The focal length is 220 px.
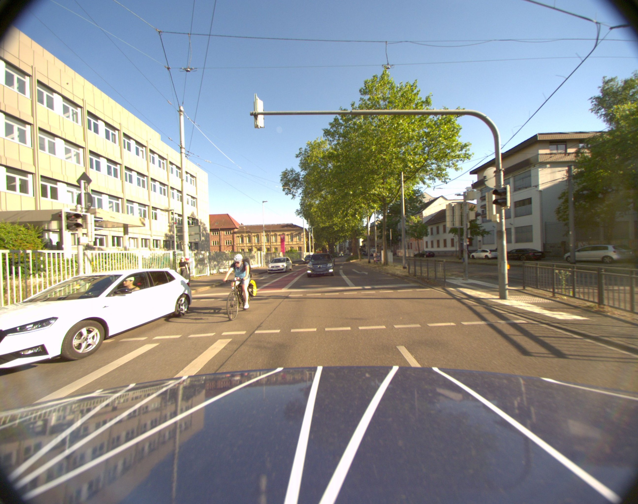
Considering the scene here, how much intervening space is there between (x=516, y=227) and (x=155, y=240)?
183 feet

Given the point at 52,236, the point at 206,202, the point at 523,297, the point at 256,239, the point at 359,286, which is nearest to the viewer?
the point at 523,297

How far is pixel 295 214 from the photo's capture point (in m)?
42.9

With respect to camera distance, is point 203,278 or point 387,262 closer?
point 203,278

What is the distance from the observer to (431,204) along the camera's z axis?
60290mm

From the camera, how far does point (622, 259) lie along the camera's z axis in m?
17.9

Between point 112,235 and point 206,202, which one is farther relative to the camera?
point 206,202

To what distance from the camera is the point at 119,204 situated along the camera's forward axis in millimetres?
30302

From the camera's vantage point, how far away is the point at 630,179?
60.7 feet

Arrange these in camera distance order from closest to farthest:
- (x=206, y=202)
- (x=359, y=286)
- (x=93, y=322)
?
(x=93, y=322) < (x=359, y=286) < (x=206, y=202)

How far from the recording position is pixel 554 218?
94.7 feet

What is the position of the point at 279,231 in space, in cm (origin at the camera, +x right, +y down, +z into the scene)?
(-1432, -796, 7772)

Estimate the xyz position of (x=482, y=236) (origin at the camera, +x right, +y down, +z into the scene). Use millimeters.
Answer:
(28248, -3051, 38992)

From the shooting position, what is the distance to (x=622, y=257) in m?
17.8

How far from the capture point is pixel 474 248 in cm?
4561

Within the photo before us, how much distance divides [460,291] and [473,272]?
28.3ft

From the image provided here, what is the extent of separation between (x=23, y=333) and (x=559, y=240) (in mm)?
43645

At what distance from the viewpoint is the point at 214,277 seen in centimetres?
1774

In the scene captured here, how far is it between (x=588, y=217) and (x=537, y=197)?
5826 mm

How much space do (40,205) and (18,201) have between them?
1475 millimetres

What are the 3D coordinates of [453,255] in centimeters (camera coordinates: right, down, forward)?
(2782, 11, 4695)

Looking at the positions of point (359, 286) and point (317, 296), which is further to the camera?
point (359, 286)

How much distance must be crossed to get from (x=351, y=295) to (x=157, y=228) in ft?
132
